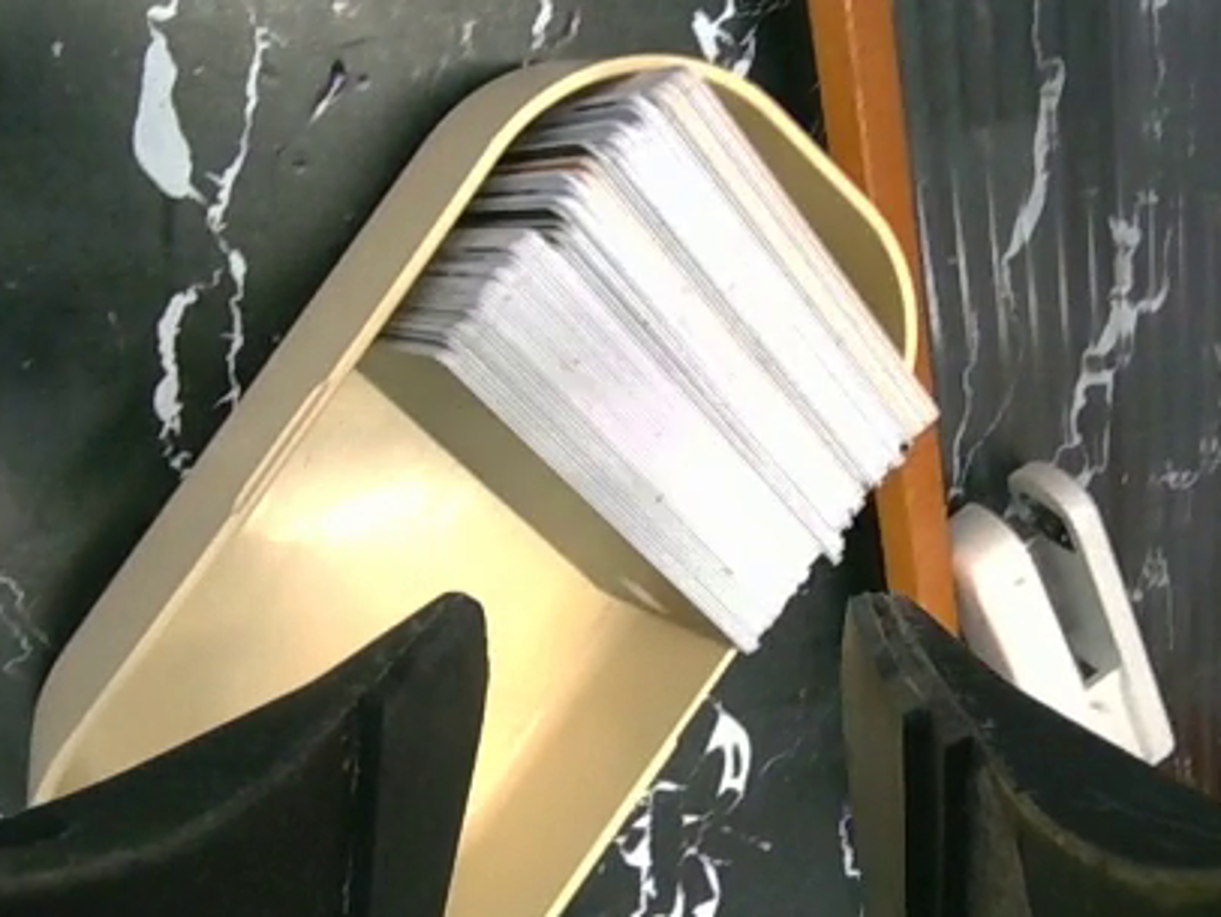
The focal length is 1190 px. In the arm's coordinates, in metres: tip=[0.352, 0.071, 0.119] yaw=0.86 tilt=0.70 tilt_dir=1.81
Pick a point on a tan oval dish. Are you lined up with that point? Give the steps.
Tan oval dish: at (359, 491)
Where the gripper would land if lowered straight down: (501, 464)
Gap right in the image ≈ -0.019 m
Gap up in the image ≈ -0.013 m
Image right, in the arm's axes = (cos(yaw), sin(yaw)) = (cos(0.86), sin(0.86)) = (0.652, 0.758)
Image up, in the arm's axes = (-sin(yaw), cos(yaw)) = (-0.758, 0.652)
Move = gap right · image right + gap up · image up = -0.019 · (0.652, 0.758) + (-0.013) · (-0.758, 0.652) = (-0.003, -0.023) m
Goal = tip + move = (0.352, 0.071) + (-0.003, -0.023) = (0.349, 0.048) m
Distance to move = √((-0.003)² + (-0.023)²) = 0.023 m
Lined up (within 0.02 m)? 0.023 ≥ 0.02, so no
